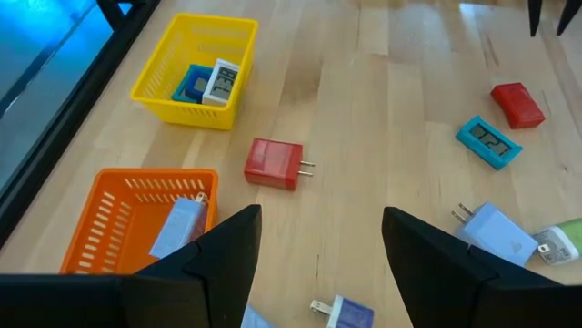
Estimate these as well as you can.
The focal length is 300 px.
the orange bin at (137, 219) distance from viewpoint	30.5 cm
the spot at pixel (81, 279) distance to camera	3.5 cm
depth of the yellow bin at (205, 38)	40.8 cm
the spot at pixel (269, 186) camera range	32.5 cm
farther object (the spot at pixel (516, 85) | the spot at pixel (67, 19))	the spot at pixel (67, 19)
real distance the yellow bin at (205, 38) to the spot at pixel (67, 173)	24.2 cm
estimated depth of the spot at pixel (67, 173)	33.4 cm
